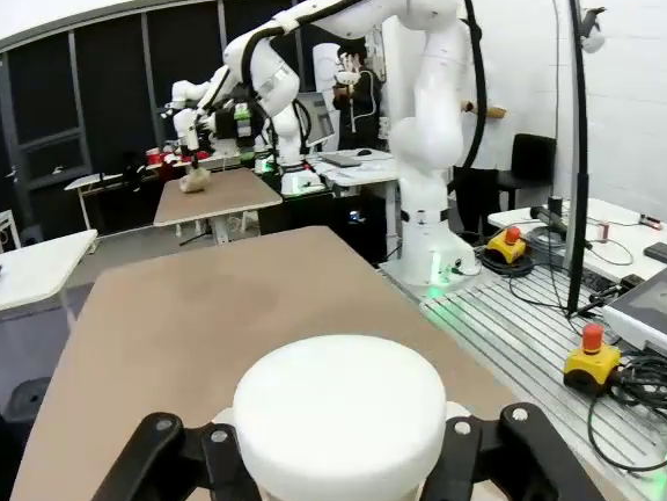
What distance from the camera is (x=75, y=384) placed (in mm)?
507

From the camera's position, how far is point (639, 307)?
68.7 centimetres

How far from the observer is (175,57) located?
3.94 m

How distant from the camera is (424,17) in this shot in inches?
31.02

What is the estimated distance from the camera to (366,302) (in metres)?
0.68

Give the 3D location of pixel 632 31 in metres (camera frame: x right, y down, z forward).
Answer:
(1.864, -1.395, 1.896)

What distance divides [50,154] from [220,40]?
7.599 feet

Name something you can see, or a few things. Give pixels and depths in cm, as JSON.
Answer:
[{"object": "white cap", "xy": [339, 419], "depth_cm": 9.3}]

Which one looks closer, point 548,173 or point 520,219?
point 520,219

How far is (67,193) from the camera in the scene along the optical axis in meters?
4.14

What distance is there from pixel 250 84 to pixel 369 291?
44.6 centimetres

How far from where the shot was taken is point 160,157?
145.02 inches

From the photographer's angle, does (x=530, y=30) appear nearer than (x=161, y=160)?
Yes

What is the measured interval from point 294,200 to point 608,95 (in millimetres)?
2167

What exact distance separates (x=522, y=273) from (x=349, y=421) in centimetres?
103.5

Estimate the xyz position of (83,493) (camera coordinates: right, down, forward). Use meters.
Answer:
(-0.258, 0.245, 0.325)

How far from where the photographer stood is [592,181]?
2535 mm

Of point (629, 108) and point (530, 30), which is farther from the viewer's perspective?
point (530, 30)
